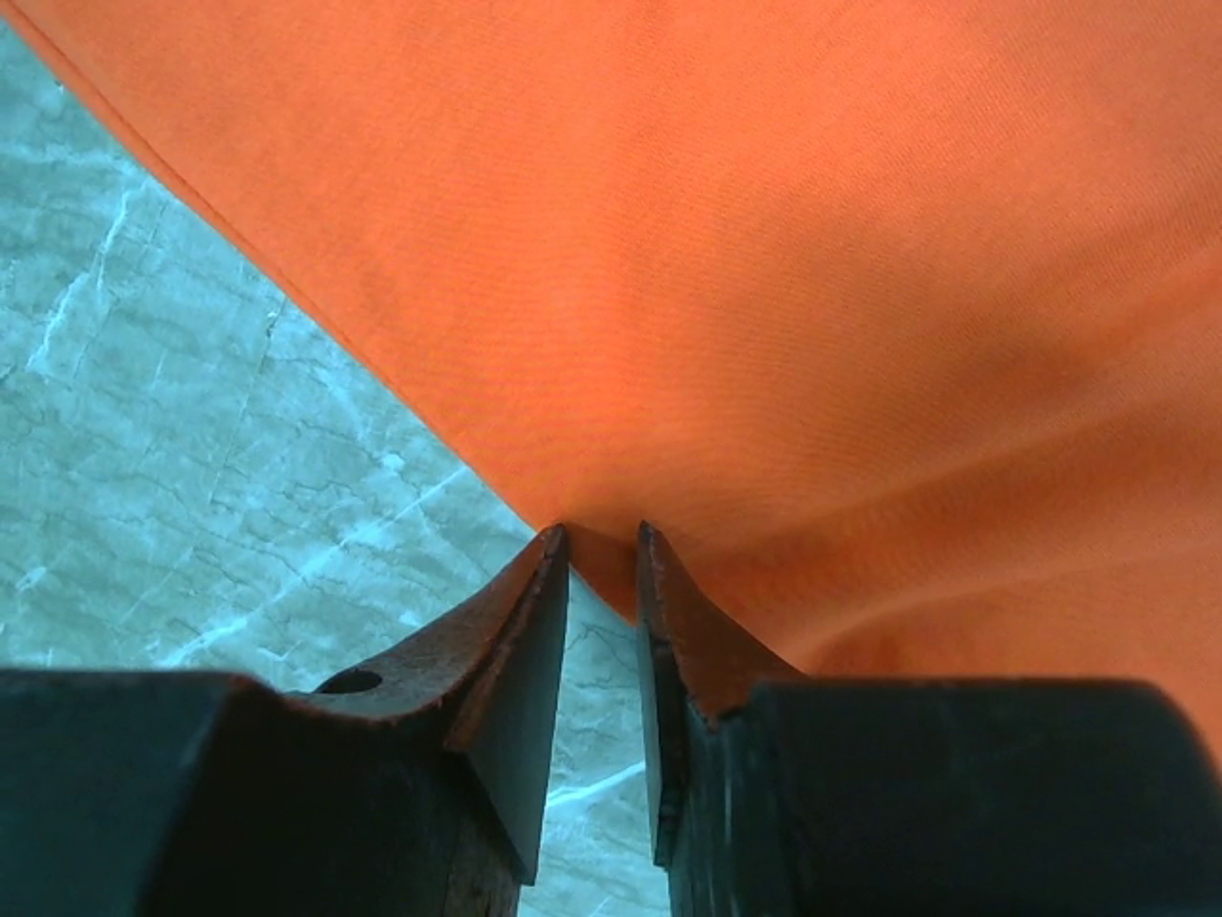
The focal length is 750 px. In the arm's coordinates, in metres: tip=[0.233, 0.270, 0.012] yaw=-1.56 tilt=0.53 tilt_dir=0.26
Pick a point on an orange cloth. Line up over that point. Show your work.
Orange cloth: pixel (833, 287)
Where the gripper would land: (602, 541)
Gap right in the picture ≈ 0.041 m
Gap up in the picture ≈ 0.052 m
Picture right, in the arm's axes = (cos(yaw), sin(yaw)) = (cos(-1.56), sin(-1.56)) = (0.011, -1.000)
Picture up, in the arm's axes = (-sin(yaw), cos(yaw)) = (1.000, 0.011)
Move = gap right * picture right + gap up * picture up = 0.041 * (0.011, -1.000) + 0.052 * (1.000, 0.011) = (0.052, -0.040) m
Target = tip + move = (0.233, 0.270) + (0.052, -0.040) = (0.285, 0.230) m
Distance to move = sqrt(0.052^2 + (-0.040)^2) = 0.066 m
Lined up before the move (within 0.02 m)? 0.066 >= 0.02, so no
